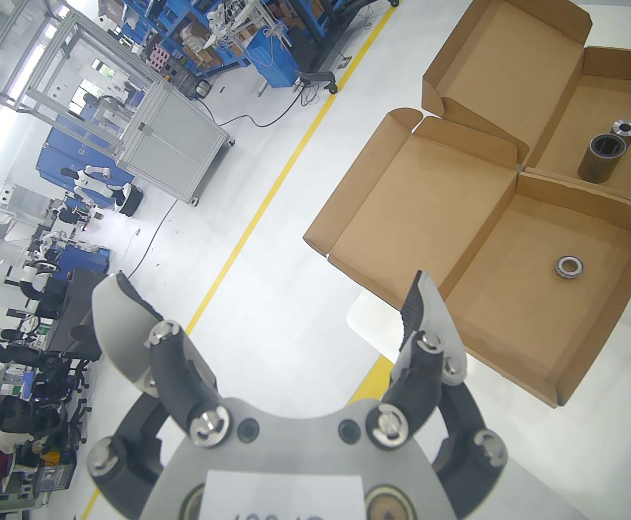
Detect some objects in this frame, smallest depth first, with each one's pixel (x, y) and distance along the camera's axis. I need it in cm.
- open cardboard box: [532, 272]; 37.8 cm
- blue storage rack: [319, 18]; 198.2 cm
- blue plastic bin: [268, 56]; 204.1 cm
- black office chair: [49, 306]; 228.9 cm
- black office chair: [56, 381]; 257.4 cm
- open cardboard box: [208, 58]; 333.7 cm

